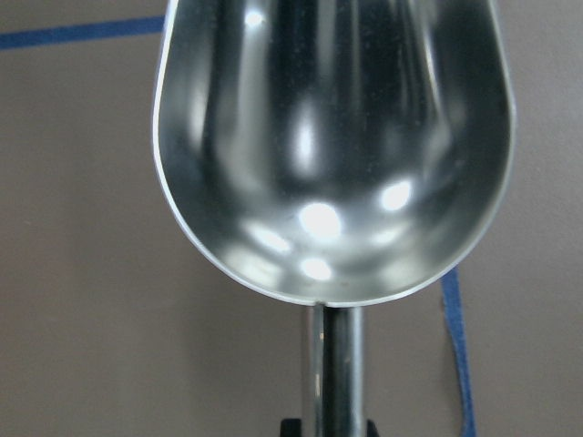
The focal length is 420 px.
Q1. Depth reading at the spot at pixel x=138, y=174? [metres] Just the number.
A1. 0.237

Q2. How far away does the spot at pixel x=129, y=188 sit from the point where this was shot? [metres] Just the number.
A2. 0.237

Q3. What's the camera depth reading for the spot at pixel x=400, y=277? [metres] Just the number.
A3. 0.113

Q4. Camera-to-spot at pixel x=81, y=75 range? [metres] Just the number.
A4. 0.237

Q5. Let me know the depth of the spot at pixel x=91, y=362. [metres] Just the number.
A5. 0.232

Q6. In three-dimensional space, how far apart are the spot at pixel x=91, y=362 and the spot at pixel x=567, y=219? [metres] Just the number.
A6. 0.283

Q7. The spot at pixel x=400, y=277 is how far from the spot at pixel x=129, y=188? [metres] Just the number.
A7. 0.176

